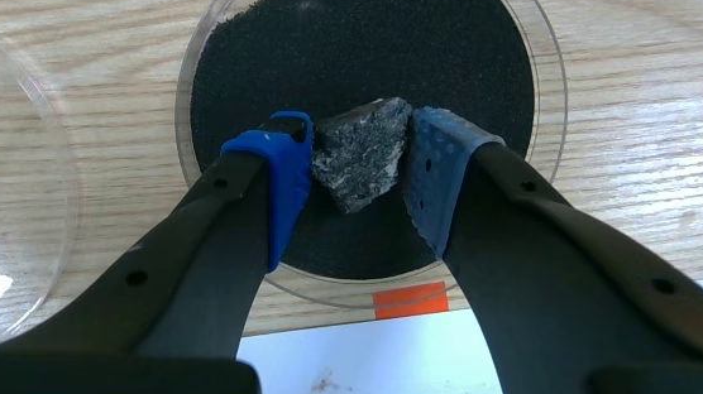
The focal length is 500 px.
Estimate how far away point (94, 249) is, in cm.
12.4
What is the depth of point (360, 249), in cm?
12.8
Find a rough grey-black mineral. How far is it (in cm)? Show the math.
Location: (358, 142)
Edge pixels: (315, 149), (399, 158)
Apparent span = √((399 - 315)² + (158 - 149)²) = 84 px
True span ≈ 2.3 cm
Depth = focal length · true span / apparent span = 500 · 2.3 / 84 = 13.7 cm
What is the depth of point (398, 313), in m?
0.134
